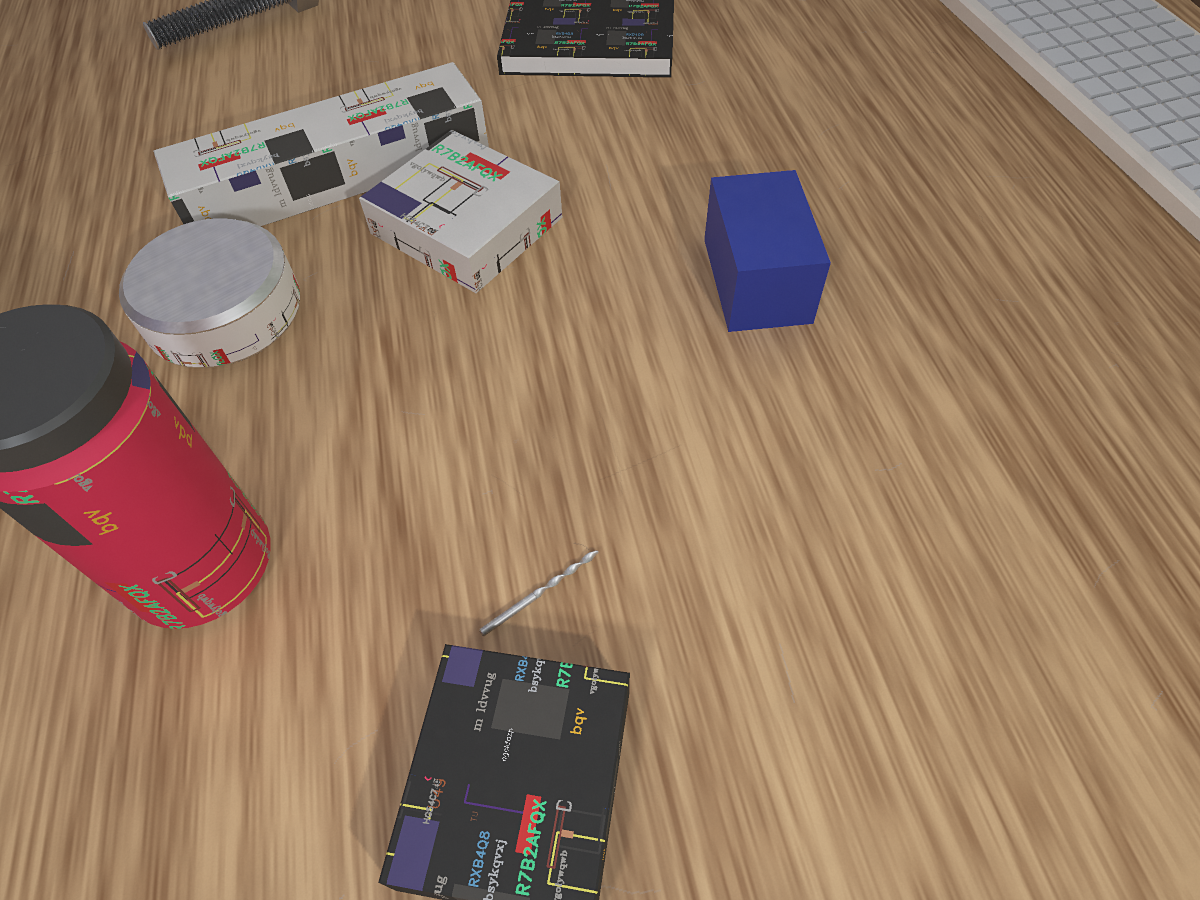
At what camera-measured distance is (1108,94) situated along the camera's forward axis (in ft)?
1.732

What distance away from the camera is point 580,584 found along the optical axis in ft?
1.184

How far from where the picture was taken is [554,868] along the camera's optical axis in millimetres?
274

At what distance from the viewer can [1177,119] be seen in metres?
0.513

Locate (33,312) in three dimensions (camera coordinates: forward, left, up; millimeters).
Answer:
(268, 186, 45)

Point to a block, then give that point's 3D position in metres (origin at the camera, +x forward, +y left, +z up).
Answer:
(764, 251), at (0.412, -0.083, 0.100)

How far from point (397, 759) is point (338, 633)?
0.062m

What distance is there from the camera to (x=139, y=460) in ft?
0.892

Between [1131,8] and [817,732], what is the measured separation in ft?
1.891

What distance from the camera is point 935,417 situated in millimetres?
407

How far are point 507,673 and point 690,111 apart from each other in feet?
1.338

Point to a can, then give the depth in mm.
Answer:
(210,292), 418 mm

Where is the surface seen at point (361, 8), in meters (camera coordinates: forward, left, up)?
(0.636, 0.186, 0.344)

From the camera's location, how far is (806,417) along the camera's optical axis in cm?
40.8

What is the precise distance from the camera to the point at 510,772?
11.46 inches

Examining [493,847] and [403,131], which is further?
[403,131]

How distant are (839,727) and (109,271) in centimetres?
46.5

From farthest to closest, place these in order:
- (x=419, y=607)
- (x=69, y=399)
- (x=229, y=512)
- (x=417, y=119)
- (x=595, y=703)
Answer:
1. (x=417, y=119)
2. (x=419, y=607)
3. (x=229, y=512)
4. (x=595, y=703)
5. (x=69, y=399)

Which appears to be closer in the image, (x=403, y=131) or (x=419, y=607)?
(x=419, y=607)
